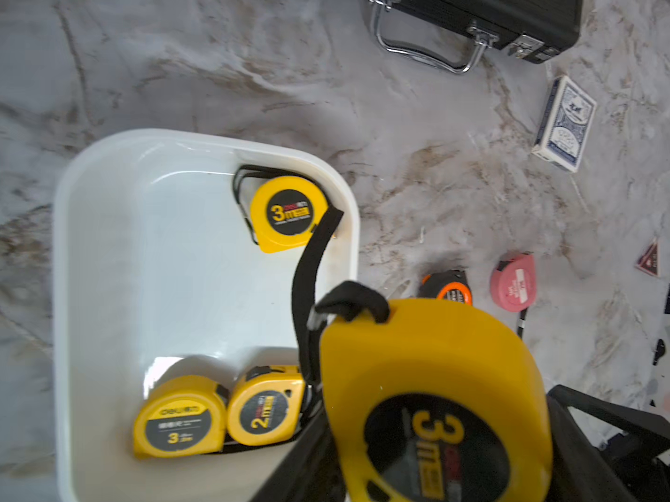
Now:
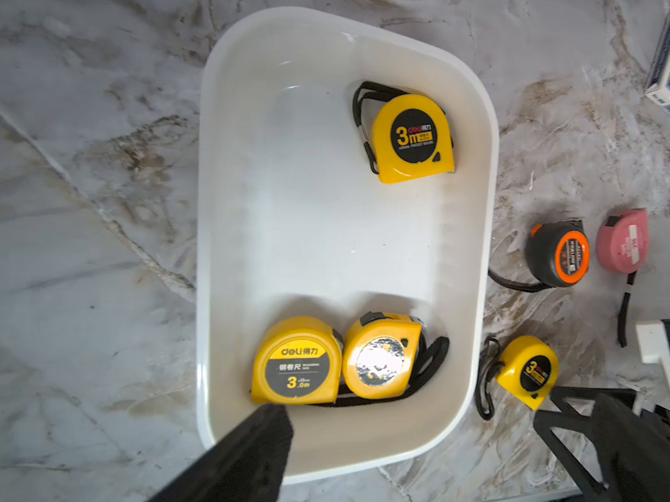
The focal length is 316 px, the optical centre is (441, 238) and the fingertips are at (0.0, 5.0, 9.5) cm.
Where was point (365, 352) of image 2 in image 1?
[248, 405]
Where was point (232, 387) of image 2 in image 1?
[112, 447]
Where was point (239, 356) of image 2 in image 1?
[121, 417]
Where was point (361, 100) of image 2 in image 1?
[241, 180]
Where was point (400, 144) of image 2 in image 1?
[276, 220]
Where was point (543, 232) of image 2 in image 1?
[430, 282]
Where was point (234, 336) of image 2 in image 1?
[115, 399]
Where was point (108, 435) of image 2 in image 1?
out of view
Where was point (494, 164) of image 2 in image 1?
[354, 241]
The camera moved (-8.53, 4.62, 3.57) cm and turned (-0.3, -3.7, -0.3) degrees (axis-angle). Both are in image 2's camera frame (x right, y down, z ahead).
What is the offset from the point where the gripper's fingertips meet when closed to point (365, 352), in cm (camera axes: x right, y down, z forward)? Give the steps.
In image 1: (248, 405)
Lens distortion: small
Corrected for the turn = (248, 405) rotated by (0.3, 3.7, 0.3) degrees = (275, 396)
Shift in x = 275 - 365 = -90 px
Pixels from centre = 275 - 441 = -166 px
Depth = (focal length * move right - pixels from centre * move ahead) / shift = (316 * (-8.53) - (-166) * 3.57) / (-90) = (-2695.48 - (-592.62)) / (-90) = -2102.86 / (-90) = 23.4 cm
Right of the camera ≈ -5.6 cm
Down from the camera ≈ 7.9 cm
Offset = (right, down, depth) - fingertips = (-5.6, 7.9, 23.4) - (0.0, 5.0, 9.5) = (-5.6, 2.9, 13.9) cm
Is that point where the fingertips would close? no
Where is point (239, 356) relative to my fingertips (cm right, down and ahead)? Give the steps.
In image 1: (121, 417)
Lens distortion: small
Corrected for the turn = (121, 417) rotated by (0.3, 3.7, 0.3) degrees = (160, 403)
Shift in x = 160 - 239 = -79 px
Pixels from centre = 160 - 441 = -281 px
Depth = (focal length * move right - pixels from centre * move ahead) / shift = (316 * (-8.53) - (-281) * 3.57) / (-79) = (-2695.48 - (-1003.17)) / (-79) = -1692.31 / (-79) = 21.4 cm
Right of the camera ≈ -13.6 cm
Down from the camera ≈ 7.5 cm
Offset = (right, down, depth) - fingertips = (-13.6, 7.5, 21.4) - (0.0, 5.0, 9.5) = (-13.6, 2.5, 11.9) cm
Is that point where the fingertips would close? no
